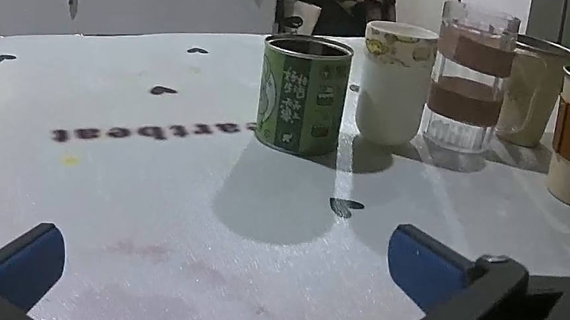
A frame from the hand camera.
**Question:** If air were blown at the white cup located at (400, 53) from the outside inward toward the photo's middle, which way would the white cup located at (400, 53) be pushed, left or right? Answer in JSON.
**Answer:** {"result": "left"}

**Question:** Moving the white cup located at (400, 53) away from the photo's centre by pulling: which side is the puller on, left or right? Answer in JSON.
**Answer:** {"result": "right"}

